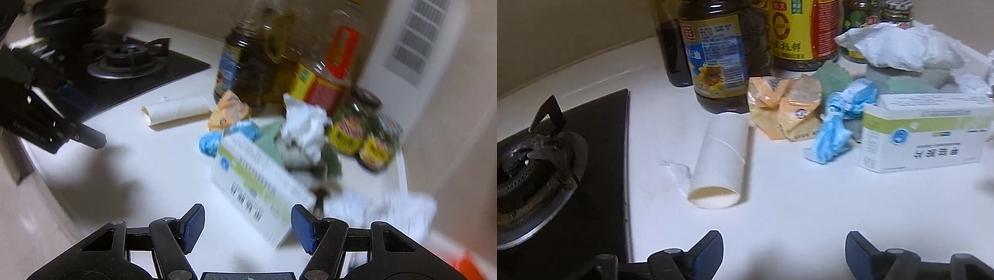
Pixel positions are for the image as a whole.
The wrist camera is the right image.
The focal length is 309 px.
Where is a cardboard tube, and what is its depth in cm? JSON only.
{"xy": [721, 165], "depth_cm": 26.3}
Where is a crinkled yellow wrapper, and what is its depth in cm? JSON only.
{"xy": [785, 106], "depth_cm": 31.3}
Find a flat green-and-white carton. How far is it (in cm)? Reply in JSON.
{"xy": [926, 129], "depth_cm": 25.5}
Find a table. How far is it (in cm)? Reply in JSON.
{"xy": [793, 207], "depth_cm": 26.1}
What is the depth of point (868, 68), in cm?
32.6
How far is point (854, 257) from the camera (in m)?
0.12
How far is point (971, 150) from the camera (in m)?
0.27
